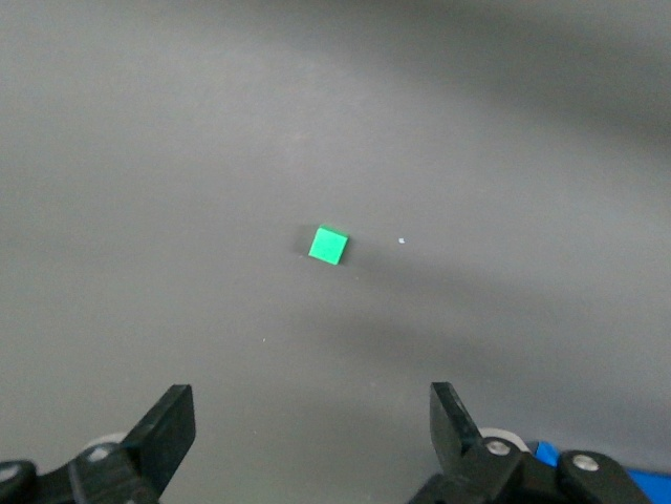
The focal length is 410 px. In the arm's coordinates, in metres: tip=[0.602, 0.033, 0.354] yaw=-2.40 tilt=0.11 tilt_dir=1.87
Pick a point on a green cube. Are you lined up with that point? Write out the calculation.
Green cube: at (329, 242)
Where the gripper would land: (344, 252)
Gap right in the image ≈ -0.018 m
Gap up in the image ≈ 0.016 m
Image right, in the arm's axes = (cos(yaw), sin(yaw)) = (cos(-2.40), sin(-2.40)) = (-0.737, -0.675)
Image up, in the arm's axes = (-sin(yaw), cos(yaw)) = (0.675, -0.737)
Move = gap right * image right + gap up * image up = -0.018 * (-0.737, -0.675) + 0.016 * (0.675, -0.737) = (0.024, 0.000) m
Goal = tip + move = (0.602, 0.033) + (0.024, 0.000) = (0.626, 0.033) m
Length of the move = sqrt(0.024^2 + 0.000^2) = 0.024 m
Lined up (within 0.02 m)? 0.024 >= 0.02, so no
